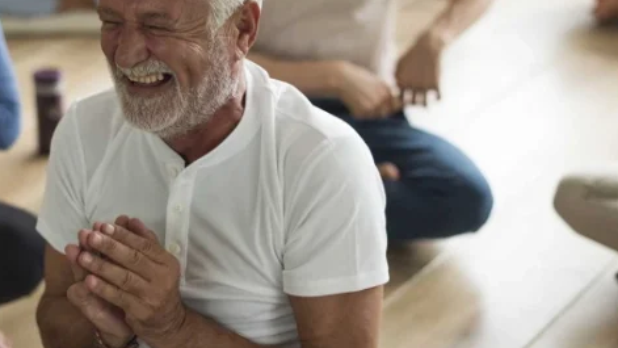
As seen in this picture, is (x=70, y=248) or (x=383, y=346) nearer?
(x=70, y=248)

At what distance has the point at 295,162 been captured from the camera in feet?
5.83

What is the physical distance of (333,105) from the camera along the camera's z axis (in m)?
2.94

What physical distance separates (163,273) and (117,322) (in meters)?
0.13

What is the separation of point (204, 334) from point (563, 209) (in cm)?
129

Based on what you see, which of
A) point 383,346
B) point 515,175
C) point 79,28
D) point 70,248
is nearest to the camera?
point 70,248

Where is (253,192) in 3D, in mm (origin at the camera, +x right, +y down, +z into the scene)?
(-75, 25, 1813)

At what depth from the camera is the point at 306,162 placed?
5.79 ft

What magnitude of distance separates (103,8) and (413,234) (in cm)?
136

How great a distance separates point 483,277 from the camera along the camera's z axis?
2885 mm

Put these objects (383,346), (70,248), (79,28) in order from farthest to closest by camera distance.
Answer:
(79,28), (383,346), (70,248)

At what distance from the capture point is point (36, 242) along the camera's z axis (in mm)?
2610

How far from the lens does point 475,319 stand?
2.72m

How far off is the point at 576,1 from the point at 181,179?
3090mm

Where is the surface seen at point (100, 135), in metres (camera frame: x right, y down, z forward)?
(-0.29, -0.05, 1.88)

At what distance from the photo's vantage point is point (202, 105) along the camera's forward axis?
5.77 feet

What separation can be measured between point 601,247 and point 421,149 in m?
0.47

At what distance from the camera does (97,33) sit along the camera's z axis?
4318 mm

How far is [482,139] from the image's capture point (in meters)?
3.57

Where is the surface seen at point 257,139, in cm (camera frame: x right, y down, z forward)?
(-7, -5, 182)

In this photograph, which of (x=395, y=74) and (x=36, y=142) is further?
(x=36, y=142)

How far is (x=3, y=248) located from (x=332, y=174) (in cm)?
103
